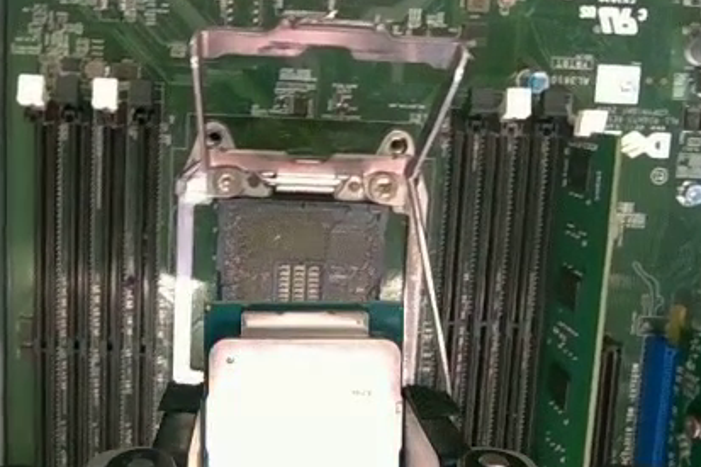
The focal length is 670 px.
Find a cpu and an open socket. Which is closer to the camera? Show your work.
Cpu: pixel (299, 410), depth ≈ 14.1 cm
Open socket: pixel (302, 247), depth ≈ 20.5 cm
Compare the depths: 14.1 < 20.5
Closer to the camera: cpu
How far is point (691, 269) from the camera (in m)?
0.21
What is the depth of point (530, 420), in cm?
21.3
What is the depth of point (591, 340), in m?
0.18
